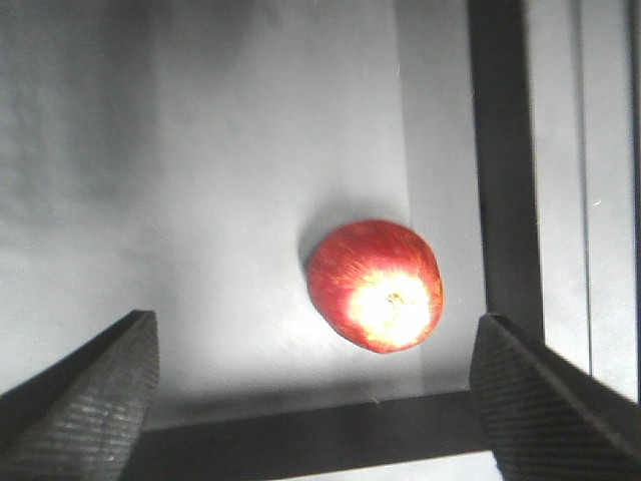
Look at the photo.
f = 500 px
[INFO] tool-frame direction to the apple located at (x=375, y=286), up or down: down
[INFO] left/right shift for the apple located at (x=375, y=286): 0.026 meters to the right
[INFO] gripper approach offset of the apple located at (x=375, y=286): 0.110 meters
